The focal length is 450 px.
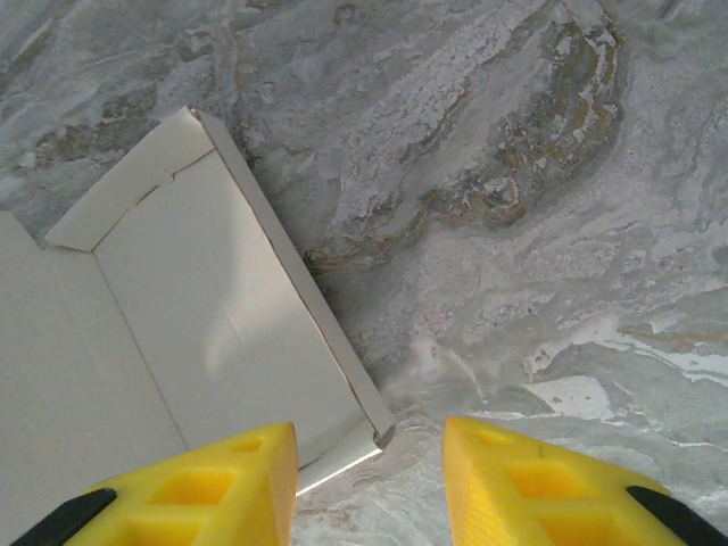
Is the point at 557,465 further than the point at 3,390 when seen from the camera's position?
No

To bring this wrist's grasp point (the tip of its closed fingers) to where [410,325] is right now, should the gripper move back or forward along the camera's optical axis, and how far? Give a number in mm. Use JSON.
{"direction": "forward", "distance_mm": 137}

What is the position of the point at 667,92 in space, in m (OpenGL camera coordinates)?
(0.133, 0.080, -0.194)

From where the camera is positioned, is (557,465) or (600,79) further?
(600,79)

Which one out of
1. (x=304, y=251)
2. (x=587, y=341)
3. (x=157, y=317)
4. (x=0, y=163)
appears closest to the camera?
(x=587, y=341)

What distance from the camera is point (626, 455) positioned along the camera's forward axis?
19.4cm

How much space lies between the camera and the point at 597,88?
204 mm

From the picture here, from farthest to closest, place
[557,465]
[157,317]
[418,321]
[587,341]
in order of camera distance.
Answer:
[157,317], [418,321], [587,341], [557,465]

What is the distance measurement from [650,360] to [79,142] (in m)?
0.379

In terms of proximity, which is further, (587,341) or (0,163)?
(0,163)

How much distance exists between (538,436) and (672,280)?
0.091 meters

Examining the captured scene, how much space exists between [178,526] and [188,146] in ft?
0.804

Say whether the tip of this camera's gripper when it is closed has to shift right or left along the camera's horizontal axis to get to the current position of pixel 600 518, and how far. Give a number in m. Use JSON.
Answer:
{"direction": "right", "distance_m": 0.030}

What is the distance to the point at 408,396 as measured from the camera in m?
0.228

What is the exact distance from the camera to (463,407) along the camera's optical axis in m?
0.219

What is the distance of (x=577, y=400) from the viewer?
0.662 feet

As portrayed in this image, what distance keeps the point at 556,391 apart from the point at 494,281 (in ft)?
0.192

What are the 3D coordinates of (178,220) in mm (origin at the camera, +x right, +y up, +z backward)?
(-119, 34, -282)

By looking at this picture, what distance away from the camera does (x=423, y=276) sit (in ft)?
0.749

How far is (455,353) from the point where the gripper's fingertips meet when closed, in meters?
0.135

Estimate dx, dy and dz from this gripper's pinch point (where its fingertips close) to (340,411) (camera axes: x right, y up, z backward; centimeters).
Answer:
(-1.4, -3.7, -14.1)

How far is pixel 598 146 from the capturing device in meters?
0.203

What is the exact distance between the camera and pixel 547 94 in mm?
211

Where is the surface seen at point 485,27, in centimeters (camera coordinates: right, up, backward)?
(6.1, 12.4, -22.3)

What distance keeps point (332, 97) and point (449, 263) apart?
116 millimetres

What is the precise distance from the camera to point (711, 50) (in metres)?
0.190

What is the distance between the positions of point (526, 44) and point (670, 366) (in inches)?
6.43
